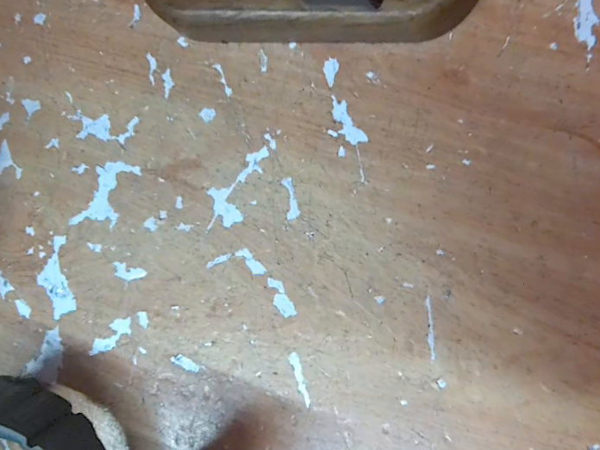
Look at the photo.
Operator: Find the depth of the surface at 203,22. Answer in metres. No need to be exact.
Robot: 0.22 metres
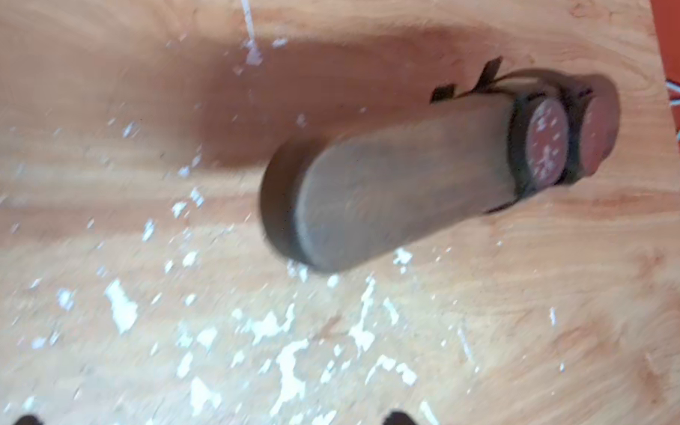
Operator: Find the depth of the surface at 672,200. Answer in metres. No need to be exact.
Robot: 0.54 metres
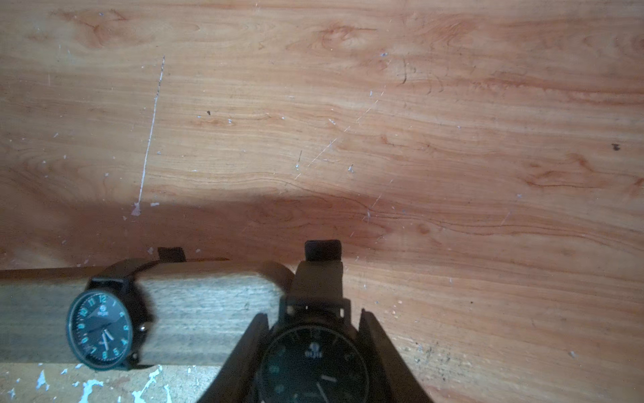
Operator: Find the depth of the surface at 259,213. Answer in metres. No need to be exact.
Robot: 0.24 metres
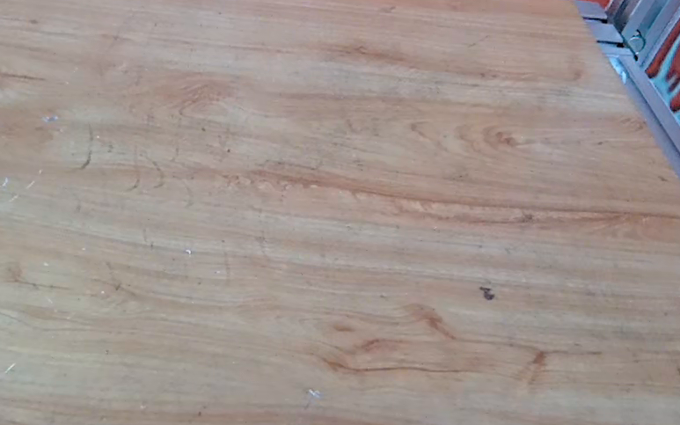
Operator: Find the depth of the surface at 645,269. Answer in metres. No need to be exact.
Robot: 0.28 metres
